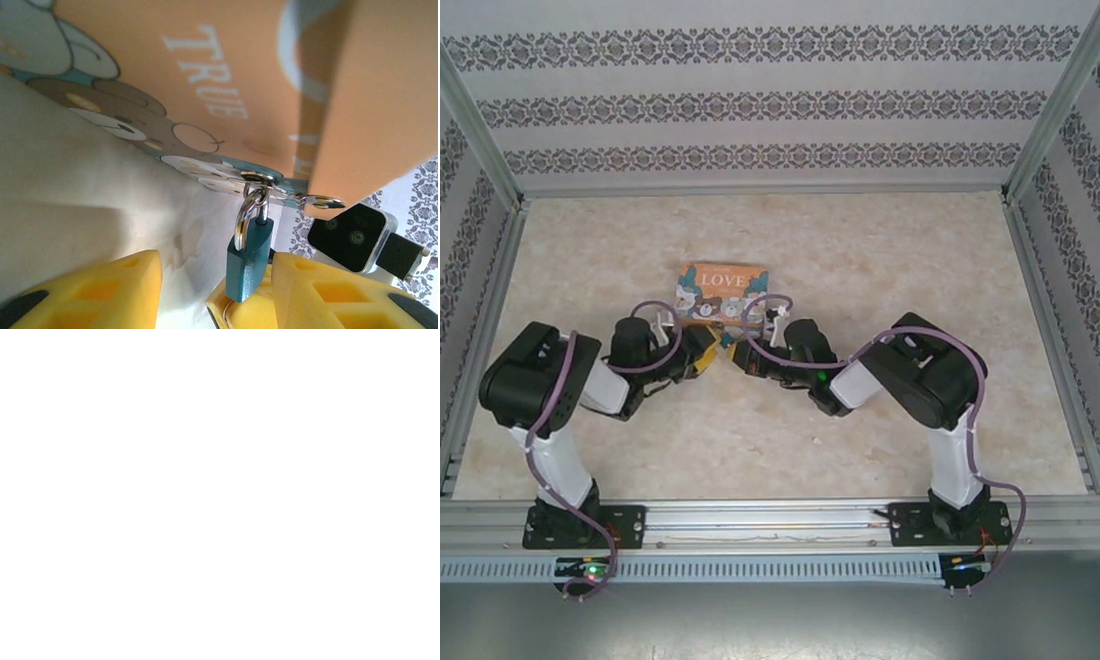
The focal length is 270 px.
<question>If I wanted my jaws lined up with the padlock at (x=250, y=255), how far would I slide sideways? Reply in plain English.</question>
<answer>1.2 cm to the right, approximately.</answer>
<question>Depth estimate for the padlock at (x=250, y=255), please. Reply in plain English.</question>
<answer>The padlock at (x=250, y=255) sits about 9.3 cm away.</answer>
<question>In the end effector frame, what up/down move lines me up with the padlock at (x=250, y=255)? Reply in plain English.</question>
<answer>You need 0.3 cm up.</answer>
